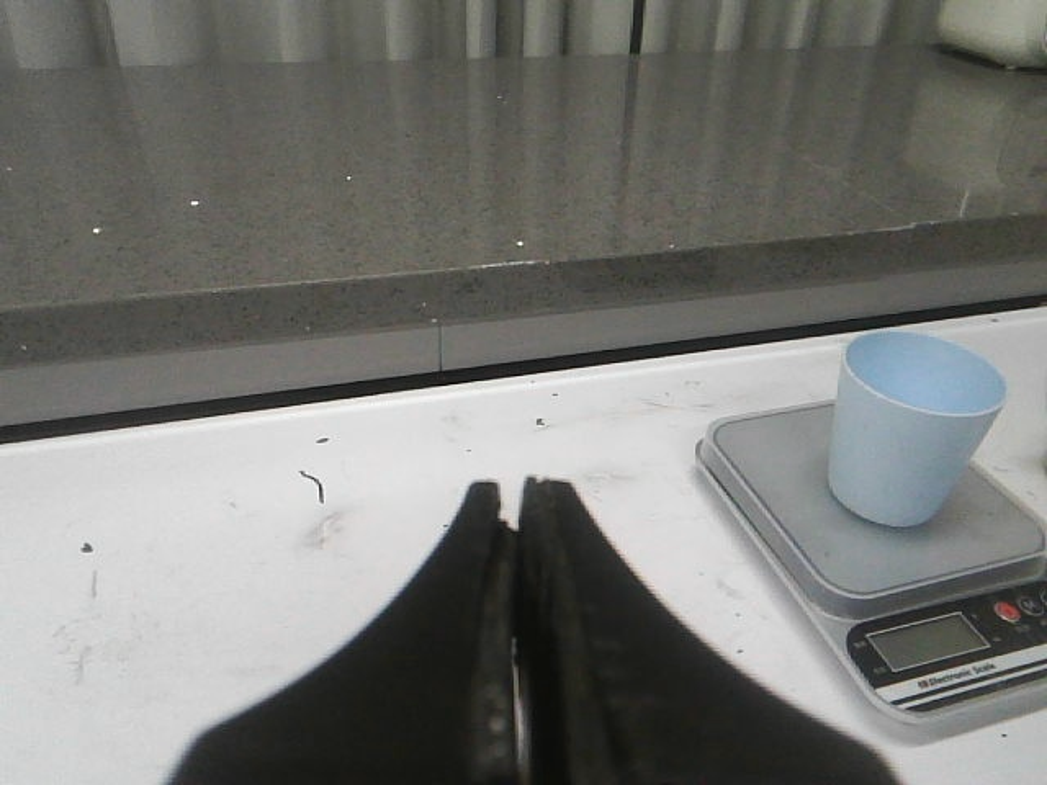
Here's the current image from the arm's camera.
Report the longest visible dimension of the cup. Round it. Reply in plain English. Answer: The real-world length of the cup comes to approximately 0.10 m.
